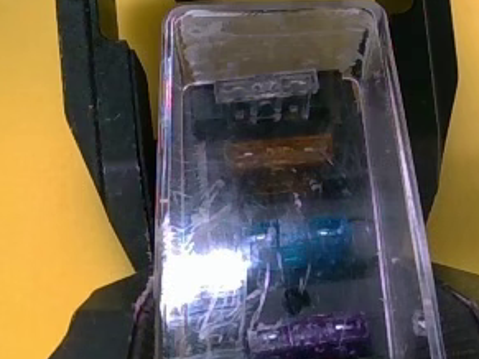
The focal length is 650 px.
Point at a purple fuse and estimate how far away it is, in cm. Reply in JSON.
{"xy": [316, 338], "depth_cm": 8.9}
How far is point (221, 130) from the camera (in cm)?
10.5
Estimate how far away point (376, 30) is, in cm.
10.6
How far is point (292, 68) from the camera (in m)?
0.107
